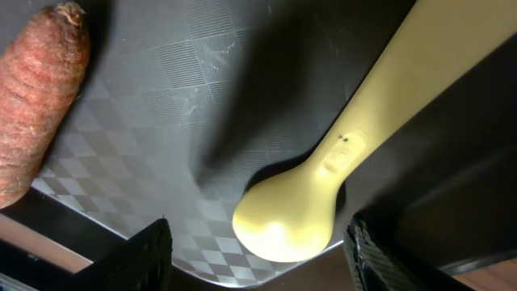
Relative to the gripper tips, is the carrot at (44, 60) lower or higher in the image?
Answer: The carrot at (44, 60) is higher in the image.
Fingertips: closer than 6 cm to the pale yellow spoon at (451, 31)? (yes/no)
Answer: No.
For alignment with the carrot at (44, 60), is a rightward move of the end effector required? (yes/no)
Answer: No.
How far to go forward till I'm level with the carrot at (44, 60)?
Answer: 0.007 m from the fingertips.
